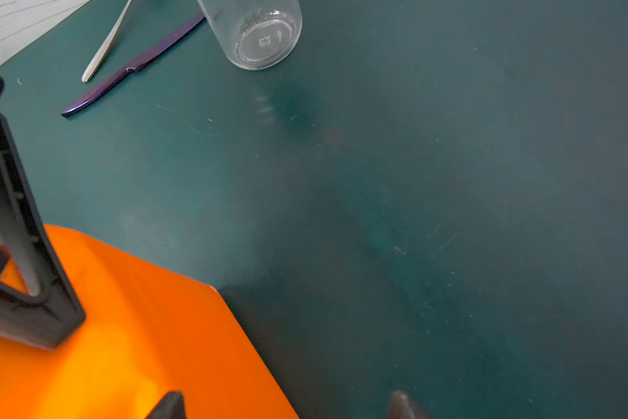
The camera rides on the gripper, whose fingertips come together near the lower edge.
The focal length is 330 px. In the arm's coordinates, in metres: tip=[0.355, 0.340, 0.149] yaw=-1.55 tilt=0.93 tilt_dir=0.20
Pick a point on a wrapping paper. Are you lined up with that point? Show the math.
Wrapping paper: pixel (104, 396)
Spot straight below the gripper: (325, 404)
Offset right in the picture ≈ -0.063 m
Offset up in the picture ≈ 0.003 m
Picture right, in the arm's axes = (cos(yaw), sin(yaw)) = (cos(-1.55), sin(-1.55)) = (0.021, -1.000)
Picture up, in the arm's axes = (-sin(yaw), cos(yaw)) = (1.000, 0.021)
Move = offset right * picture right + offset up * picture up = -0.063 * (0.021, -1.000) + 0.003 * (1.000, 0.021) = (0.002, 0.063) m
Target = tip + move = (0.355, 0.340) + (0.002, 0.063) = (0.357, 0.403) m
Length of the move = sqrt(0.002^2 + 0.063^2) = 0.063 m
Lined up (within 0.02 m)? 0.063 >= 0.02, so no
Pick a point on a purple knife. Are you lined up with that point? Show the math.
Purple knife: pixel (130, 68)
Spot straight below the gripper: (325, 404)
Offset right in the picture ≈ -0.212 m
Offset up in the picture ≈ 0.332 m
Picture right, in the arm's axes = (cos(yaw), sin(yaw)) = (cos(-1.55), sin(-1.55)) = (0.021, -1.000)
Picture up, in the arm's axes = (-sin(yaw), cos(yaw)) = (1.000, 0.021)
Move = offset right * picture right + offset up * picture up = -0.212 * (0.021, -1.000) + 0.332 * (1.000, 0.021) = (0.328, 0.219) m
Target = tip + move = (0.355, 0.340) + (0.328, 0.219) = (0.683, 0.559) m
Length of the move = sqrt(0.328^2 + 0.219^2) = 0.394 m
Lined up (within 0.02 m)? 0.394 >= 0.02, so no
